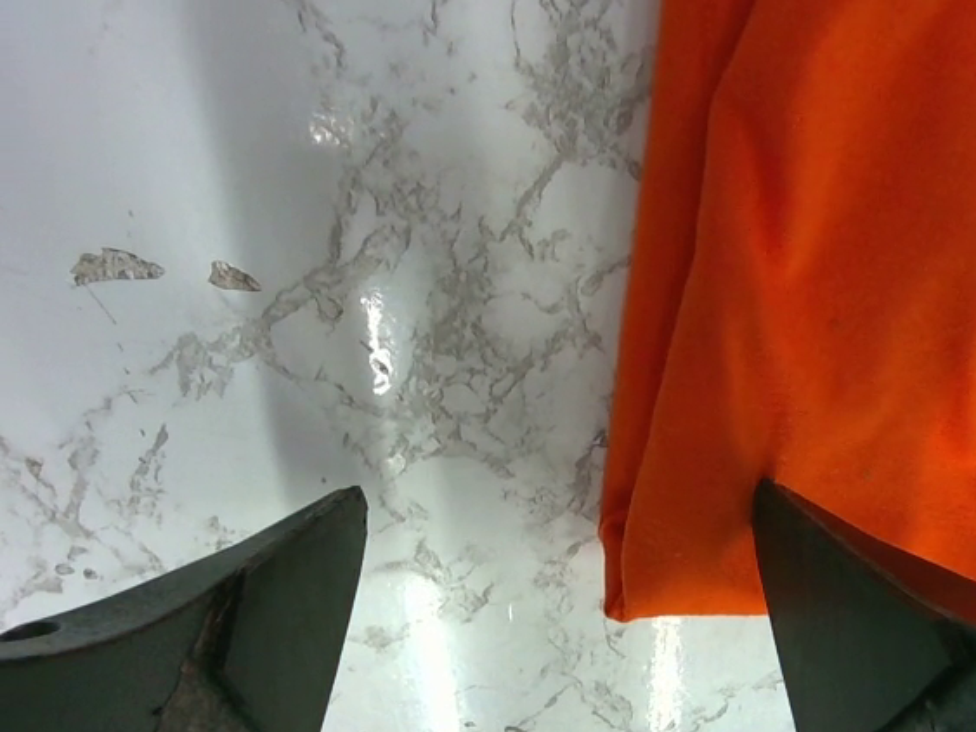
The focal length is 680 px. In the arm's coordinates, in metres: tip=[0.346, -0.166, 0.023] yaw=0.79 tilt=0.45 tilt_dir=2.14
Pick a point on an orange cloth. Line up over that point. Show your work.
Orange cloth: at (869, 307)
Going straight down, the gripper lands at: (552, 476)
Offset right in the image ≈ 0.063 m
Offset up in the image ≈ 0.043 m
Image right, in the arm's axes = (cos(yaw), sin(yaw)) = (cos(0.79), sin(0.79)) = (0.704, 0.710)
Image up, in the arm's axes = (-sin(yaw), cos(yaw)) = (-0.710, 0.704)
Move = offset right × image right + offset up × image up = 0.063 × (0.704, 0.710) + 0.043 × (-0.710, 0.704) = (0.014, 0.075) m
New position = tip + move = (0.346, -0.166) + (0.014, 0.075) = (0.360, -0.091) m
Length of the move = √(0.014² + 0.075²) = 0.076 m
Already lined up (within 0.02 m)? 0.076 ≥ 0.02, so no
